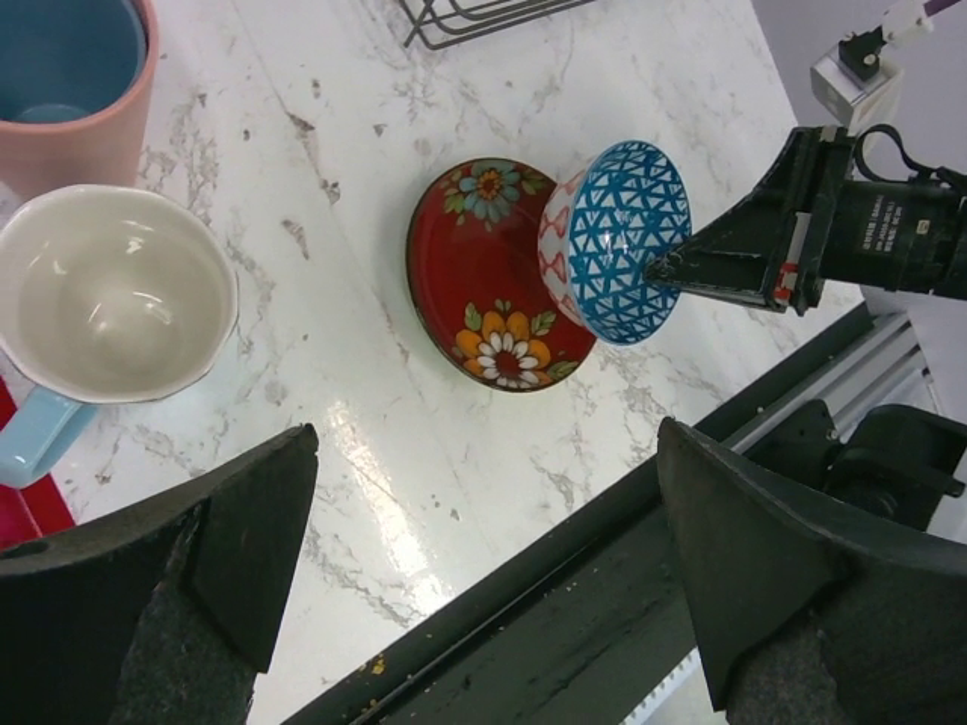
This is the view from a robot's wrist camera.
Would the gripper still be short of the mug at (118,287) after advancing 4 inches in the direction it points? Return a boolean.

true

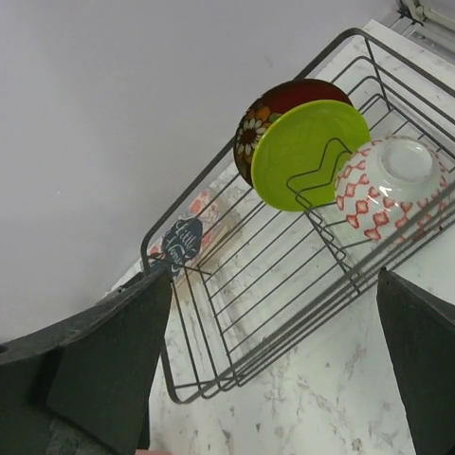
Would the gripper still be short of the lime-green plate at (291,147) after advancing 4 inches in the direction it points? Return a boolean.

true

